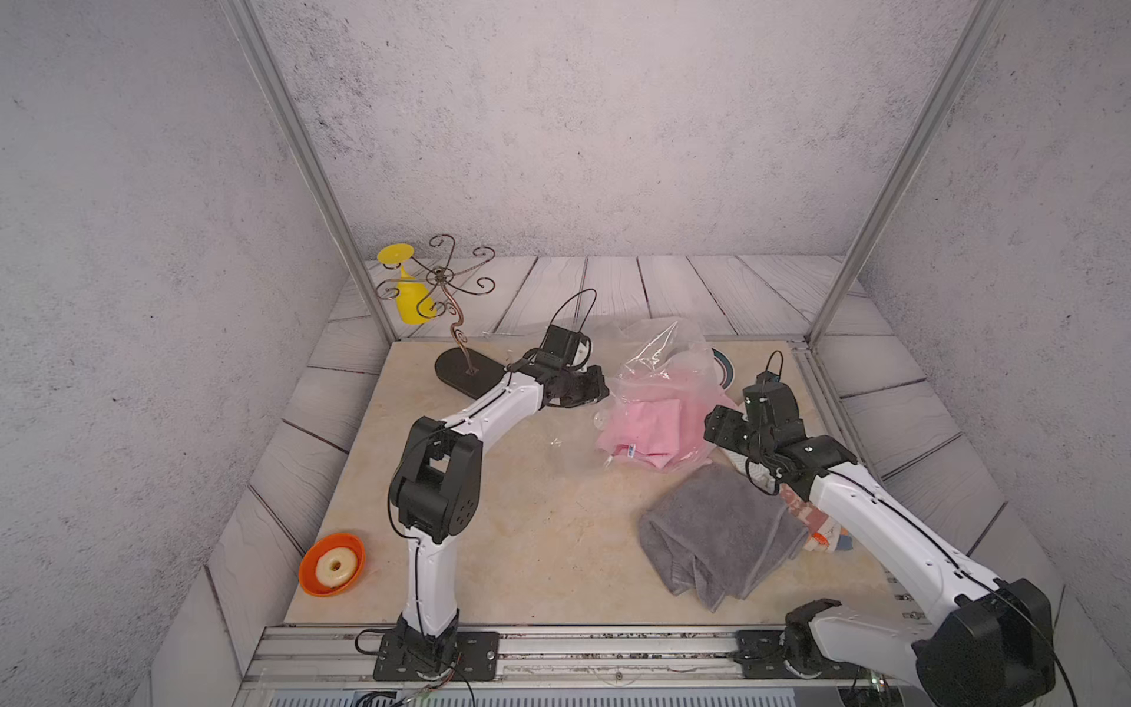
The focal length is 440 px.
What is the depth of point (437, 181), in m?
0.940
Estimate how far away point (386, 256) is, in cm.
94.0
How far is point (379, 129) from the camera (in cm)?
86.2
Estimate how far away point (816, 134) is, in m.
0.872
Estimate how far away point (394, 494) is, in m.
0.547
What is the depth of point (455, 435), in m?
0.550
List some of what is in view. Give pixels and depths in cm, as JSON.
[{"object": "brown wire jewellery stand", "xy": [441, 275], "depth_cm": 92.0}, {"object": "grey folded towel", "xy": [717, 535], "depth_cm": 83.4}, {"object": "yellow plastic goblet", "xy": [413, 297], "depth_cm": 98.1}]
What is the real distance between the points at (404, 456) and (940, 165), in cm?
105.5
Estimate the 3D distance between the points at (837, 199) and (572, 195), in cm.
57.6
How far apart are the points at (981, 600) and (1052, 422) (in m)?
0.410
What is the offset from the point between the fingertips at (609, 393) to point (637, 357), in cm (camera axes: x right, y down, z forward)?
6.4, -7.7, 3.9
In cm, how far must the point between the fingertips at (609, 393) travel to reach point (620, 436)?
12.3
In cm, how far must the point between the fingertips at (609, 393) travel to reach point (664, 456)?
17.1
